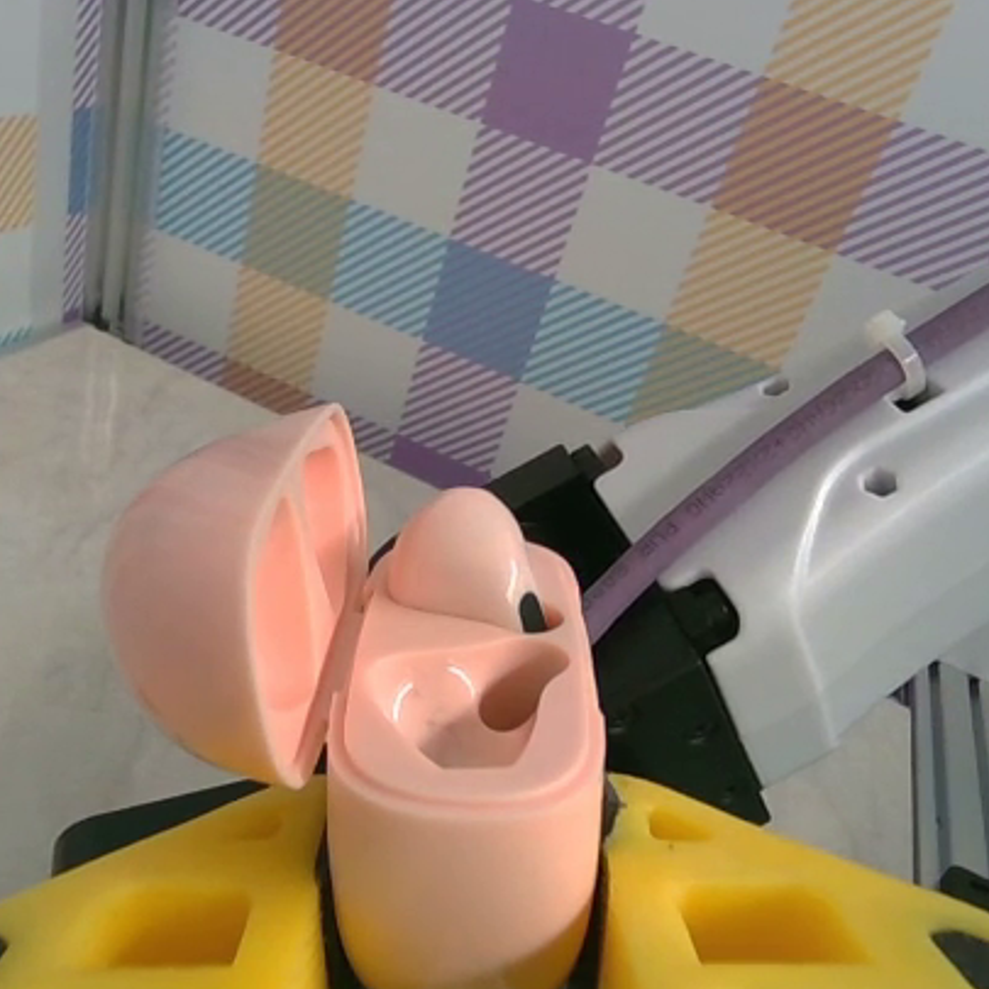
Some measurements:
Query: Calculate the end-effector-frame translation, excluding approach, that aligns the gripper with the pink charging case seen at (460, 787). I need it in metres.
Result: left: 0.001; up: 0.024
